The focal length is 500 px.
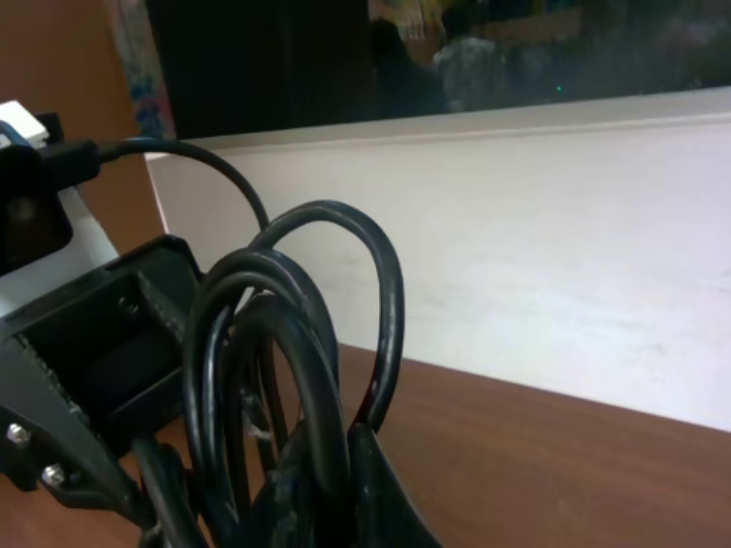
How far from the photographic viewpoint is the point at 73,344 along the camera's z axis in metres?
0.18

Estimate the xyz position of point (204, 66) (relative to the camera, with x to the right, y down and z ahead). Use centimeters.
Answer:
(-31.2, -40.4, 94.0)

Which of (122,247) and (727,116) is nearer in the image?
(727,116)

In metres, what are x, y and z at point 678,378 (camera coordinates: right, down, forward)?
(0.380, 0.127, 0.617)

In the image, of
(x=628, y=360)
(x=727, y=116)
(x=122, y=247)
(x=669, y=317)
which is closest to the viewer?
(x=727, y=116)

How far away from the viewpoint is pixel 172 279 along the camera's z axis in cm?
19.0

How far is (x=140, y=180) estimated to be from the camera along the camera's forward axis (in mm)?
1037

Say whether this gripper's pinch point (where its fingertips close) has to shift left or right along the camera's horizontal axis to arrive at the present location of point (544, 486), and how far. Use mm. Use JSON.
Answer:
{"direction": "right", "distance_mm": 207}

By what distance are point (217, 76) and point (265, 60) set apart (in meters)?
0.14

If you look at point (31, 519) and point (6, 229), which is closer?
point (6, 229)

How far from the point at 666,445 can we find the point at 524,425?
16.0 cm

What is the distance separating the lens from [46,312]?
0.558 ft

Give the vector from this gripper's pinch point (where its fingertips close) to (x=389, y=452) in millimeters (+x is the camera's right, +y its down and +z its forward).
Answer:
(35, 200, 555)

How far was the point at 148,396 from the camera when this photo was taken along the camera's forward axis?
0.625 ft

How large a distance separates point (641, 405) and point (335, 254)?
0.50m

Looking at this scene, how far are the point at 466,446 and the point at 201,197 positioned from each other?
2.266 feet

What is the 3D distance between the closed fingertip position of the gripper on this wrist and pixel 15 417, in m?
0.11

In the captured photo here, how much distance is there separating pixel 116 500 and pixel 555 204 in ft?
1.94

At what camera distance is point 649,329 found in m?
0.61

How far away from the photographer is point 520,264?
674 millimetres

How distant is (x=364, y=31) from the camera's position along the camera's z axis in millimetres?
734

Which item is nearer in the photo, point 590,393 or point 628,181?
point 628,181

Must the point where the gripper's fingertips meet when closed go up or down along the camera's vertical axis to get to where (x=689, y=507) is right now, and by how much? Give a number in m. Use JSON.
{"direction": "down", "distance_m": 0.207}

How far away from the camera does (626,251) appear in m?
0.59

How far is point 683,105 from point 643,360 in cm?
30.3

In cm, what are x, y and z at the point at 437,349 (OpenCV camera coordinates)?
(11.6, 12.1, 80.6)

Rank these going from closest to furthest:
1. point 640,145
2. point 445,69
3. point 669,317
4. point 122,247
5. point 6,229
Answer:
point 6,229 < point 640,145 < point 669,317 < point 445,69 < point 122,247
